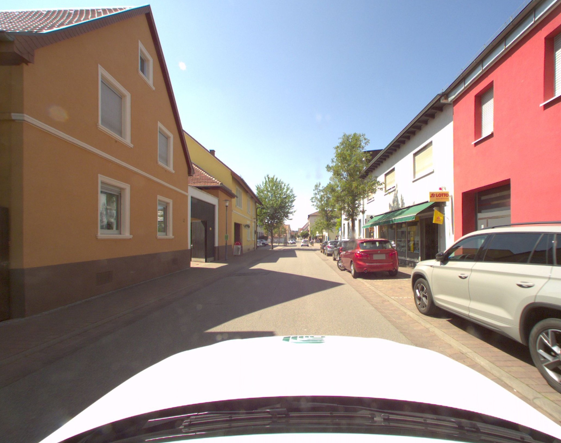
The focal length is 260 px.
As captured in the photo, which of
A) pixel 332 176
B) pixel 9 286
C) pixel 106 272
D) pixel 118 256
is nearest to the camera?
pixel 9 286

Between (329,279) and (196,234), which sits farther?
(196,234)

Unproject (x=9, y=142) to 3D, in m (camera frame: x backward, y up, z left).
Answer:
(-5.88, 1.56, 5.46)

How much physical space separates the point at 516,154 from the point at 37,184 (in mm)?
11619

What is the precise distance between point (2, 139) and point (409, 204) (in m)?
15.0

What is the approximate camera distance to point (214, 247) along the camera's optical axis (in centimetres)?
1951

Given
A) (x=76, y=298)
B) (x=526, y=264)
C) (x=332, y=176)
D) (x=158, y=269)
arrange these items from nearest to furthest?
1. (x=526, y=264)
2. (x=76, y=298)
3. (x=158, y=269)
4. (x=332, y=176)

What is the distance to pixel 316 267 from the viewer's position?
13262 millimetres

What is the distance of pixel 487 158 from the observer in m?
7.92

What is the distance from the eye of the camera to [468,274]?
3526 millimetres

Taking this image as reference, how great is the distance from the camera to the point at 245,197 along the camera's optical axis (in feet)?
105

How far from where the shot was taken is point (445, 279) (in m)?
4.07

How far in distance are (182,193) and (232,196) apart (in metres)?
10.2

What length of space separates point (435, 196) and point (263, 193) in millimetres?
32957

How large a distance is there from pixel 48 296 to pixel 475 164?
1247 cm

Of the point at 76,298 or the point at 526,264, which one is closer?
the point at 526,264

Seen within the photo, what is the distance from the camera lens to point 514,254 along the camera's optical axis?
9.35 ft

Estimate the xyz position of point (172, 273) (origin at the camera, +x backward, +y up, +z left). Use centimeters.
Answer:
(-1086, -208, 432)

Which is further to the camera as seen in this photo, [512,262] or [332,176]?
[332,176]

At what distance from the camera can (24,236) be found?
18.8ft

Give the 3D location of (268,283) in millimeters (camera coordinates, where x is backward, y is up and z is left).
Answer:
(-8052, -1908, 341)

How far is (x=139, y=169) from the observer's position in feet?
32.9

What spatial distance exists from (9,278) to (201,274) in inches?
227
